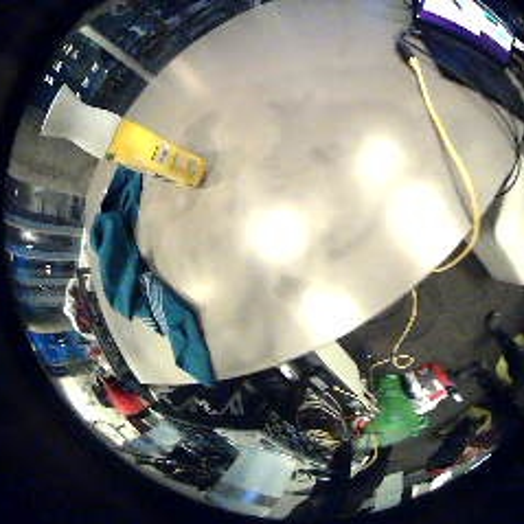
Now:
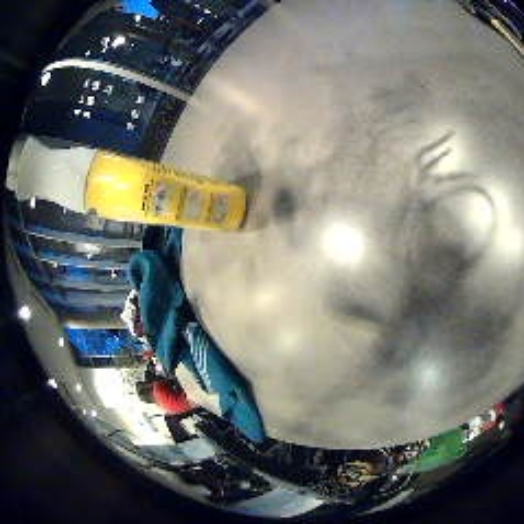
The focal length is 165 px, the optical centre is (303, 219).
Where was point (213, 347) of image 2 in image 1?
[167, 288]
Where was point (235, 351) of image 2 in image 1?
[187, 283]
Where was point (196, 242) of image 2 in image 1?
[156, 202]
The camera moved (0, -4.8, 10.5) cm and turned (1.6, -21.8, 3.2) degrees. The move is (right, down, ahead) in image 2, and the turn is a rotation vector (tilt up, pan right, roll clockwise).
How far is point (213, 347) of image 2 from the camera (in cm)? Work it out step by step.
Same point in image 1: (167, 288)
Lens distortion: too large to triangulate
Depth ~ 18.1 cm
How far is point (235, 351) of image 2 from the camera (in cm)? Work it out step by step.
Same point in image 1: (187, 283)
Lens distortion: too large to triangulate
Depth ~ 16.1 cm
